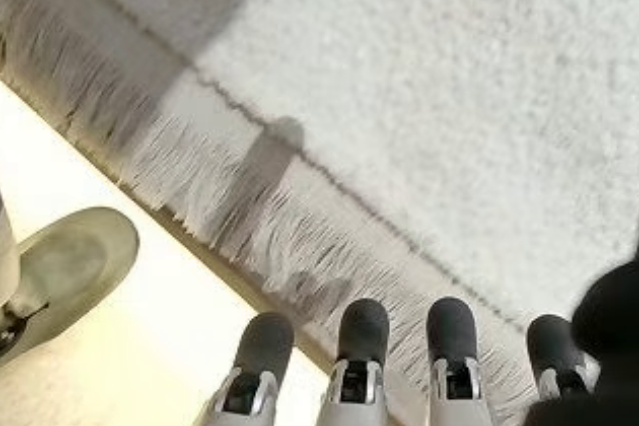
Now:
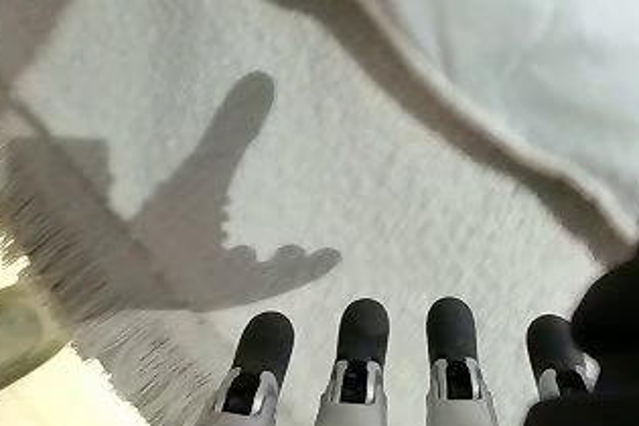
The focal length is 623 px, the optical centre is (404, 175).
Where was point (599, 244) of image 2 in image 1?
out of view
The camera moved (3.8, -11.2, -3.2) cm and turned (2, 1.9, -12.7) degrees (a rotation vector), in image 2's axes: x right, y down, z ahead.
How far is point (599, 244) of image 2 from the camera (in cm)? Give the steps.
Match in image 1: out of view, so can't triangulate
Estimated depth ≈ 25.8 cm
